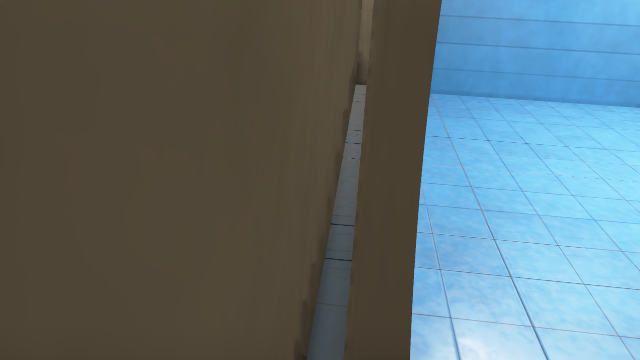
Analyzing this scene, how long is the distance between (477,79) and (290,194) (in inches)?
145.16

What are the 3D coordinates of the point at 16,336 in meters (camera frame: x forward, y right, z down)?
(0.134, -0.091, 0.047)

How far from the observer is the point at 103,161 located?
0.172 metres

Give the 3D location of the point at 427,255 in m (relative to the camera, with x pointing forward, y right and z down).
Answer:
(1.703, 0.408, 0.287)

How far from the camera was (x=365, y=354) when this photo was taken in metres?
0.055

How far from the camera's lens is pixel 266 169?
0.476 meters

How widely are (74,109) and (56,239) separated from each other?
44mm

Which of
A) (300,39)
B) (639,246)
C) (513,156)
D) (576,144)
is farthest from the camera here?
(576,144)

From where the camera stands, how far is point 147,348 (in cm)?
22.4

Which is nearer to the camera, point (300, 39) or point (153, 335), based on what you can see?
point (153, 335)

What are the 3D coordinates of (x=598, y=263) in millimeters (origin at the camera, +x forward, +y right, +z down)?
(1703, 1058, 317)

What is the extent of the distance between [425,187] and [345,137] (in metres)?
0.676

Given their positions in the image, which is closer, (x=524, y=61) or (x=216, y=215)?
(x=216, y=215)

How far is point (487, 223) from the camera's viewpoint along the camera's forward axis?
6.380 ft

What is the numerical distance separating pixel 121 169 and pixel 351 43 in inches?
92.64

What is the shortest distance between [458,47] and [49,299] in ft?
13.410

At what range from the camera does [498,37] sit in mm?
3779

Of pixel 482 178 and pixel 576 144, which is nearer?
pixel 482 178

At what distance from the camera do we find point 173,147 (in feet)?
0.770

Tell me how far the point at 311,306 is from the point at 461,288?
0.586 meters

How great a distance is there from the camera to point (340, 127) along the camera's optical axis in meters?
1.999

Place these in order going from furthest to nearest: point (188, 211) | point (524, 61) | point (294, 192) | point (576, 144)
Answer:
point (524, 61)
point (576, 144)
point (294, 192)
point (188, 211)

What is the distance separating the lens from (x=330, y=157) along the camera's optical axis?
4.906ft
